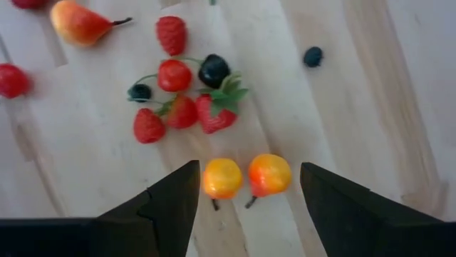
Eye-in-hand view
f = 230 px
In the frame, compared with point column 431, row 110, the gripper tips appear lower.
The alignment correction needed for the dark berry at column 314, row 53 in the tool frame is 5 centimeters to the right and 5 centimeters up.
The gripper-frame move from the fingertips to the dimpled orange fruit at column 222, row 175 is 2 centimeters to the left, 3 centimeters down and 5 centimeters forward.
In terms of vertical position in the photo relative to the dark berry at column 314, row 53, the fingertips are further down.
